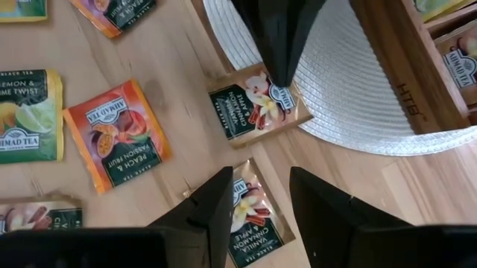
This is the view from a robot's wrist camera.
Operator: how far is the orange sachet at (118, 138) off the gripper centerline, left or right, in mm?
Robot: left by 112 millimeters
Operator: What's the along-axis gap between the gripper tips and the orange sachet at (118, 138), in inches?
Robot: 3.4 inches
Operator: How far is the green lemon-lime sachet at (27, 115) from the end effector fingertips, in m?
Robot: 0.203 meters
